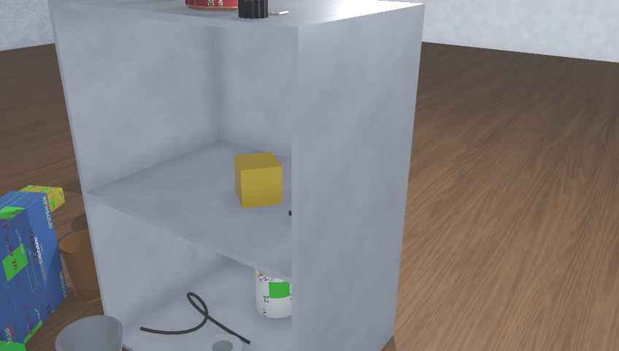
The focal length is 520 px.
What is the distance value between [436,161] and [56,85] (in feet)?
5.900

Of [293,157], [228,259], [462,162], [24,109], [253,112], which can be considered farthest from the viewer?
[24,109]

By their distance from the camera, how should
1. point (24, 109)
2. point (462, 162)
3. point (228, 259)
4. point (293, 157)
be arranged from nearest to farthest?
point (293, 157) → point (228, 259) → point (462, 162) → point (24, 109)

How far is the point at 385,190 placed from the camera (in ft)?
2.265

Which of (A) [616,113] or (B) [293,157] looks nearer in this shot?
(B) [293,157]

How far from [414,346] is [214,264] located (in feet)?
1.368

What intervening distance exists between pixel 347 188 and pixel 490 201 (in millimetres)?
856

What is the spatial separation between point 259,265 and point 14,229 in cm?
45.5

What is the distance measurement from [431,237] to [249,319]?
48.1 cm

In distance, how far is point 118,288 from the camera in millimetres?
836

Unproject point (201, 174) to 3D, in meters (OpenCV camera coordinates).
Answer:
(-0.168, -0.002, 0.804)

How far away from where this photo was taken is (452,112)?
2071 millimetres

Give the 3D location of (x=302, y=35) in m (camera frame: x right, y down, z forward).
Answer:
(-0.006, -0.122, 0.452)

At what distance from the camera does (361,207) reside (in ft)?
2.102

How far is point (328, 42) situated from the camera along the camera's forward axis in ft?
1.608

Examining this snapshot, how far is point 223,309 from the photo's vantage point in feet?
2.989

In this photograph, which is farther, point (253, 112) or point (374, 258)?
point (253, 112)

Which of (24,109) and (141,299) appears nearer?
(141,299)

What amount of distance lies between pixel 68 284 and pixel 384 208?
2.138 feet

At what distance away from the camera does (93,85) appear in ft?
2.335

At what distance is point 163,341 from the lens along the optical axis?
0.835m

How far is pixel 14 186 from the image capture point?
4.547ft

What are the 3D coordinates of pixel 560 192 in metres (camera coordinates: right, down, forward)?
(0.675, 0.046, 1.390)
